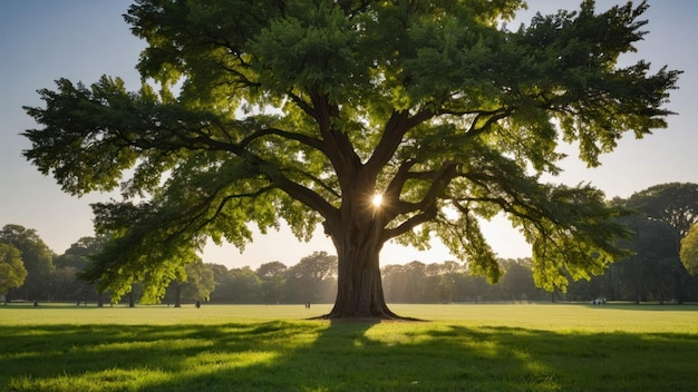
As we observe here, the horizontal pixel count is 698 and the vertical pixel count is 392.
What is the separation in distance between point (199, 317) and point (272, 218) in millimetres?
6569

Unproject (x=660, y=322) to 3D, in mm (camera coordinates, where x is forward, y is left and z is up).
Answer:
(22859, -13713, -5568)

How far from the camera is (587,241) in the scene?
17.6m

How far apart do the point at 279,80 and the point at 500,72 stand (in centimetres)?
614

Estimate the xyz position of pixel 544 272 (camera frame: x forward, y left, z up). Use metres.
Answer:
(24.81, -9.35, -3.65)

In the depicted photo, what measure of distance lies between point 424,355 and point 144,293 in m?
18.4

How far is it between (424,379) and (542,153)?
1802cm

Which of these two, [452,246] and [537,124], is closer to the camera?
[537,124]

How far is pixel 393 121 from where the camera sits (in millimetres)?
23156

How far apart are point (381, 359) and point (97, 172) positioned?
653 inches

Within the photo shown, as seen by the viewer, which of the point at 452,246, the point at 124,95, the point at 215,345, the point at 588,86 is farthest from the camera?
the point at 452,246

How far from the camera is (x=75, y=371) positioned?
23.9ft

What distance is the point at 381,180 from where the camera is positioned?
28.7 metres

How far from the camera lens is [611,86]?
50.8 ft

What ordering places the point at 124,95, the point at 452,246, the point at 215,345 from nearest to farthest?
1. the point at 215,345
2. the point at 124,95
3. the point at 452,246

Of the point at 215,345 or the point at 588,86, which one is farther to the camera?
the point at 588,86

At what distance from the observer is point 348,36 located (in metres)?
13.9

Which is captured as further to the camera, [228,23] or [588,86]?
[228,23]

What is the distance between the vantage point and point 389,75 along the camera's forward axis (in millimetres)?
17391

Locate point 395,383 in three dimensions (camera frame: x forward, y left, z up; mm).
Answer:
(6262, -558, -2264)

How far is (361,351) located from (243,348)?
228 cm

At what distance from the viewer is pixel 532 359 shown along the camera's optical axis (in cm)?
848

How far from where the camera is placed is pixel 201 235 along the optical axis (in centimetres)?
2483
